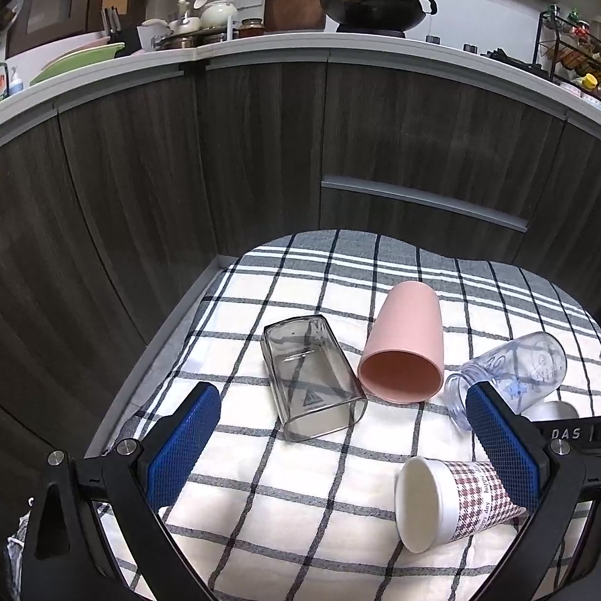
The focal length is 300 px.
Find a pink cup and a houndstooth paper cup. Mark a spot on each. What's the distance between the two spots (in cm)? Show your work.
Pink cup: at (401, 363), depth ≈ 26.7 cm
Houndstooth paper cup: at (444, 501), depth ≈ 14.2 cm
Difference in the image plane ≈ 6.3 cm
Depth difference = 26.7 − 14.2 = 12.5 cm
Total distance = √(difference in the image plane² + depth difference²) = √(6.3² + 12.5²) = 14.0 cm
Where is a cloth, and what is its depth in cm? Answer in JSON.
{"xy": [272, 518], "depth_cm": 17.8}
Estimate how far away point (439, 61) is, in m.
0.478
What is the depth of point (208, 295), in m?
0.344
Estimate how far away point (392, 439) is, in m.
0.237
